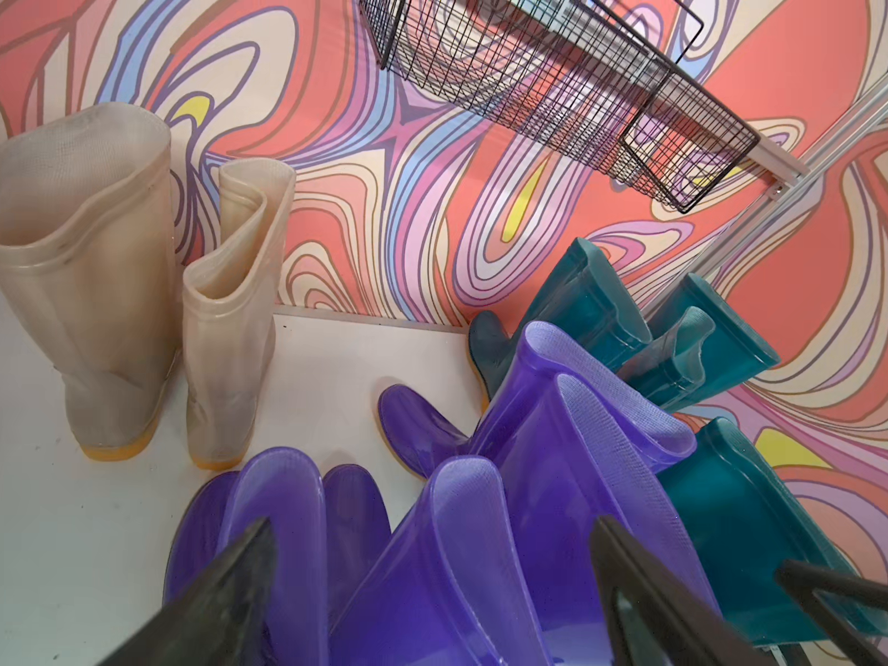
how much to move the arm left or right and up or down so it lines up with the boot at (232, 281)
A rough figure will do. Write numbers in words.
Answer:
one hundred twenty-two millimetres left / nine millimetres up
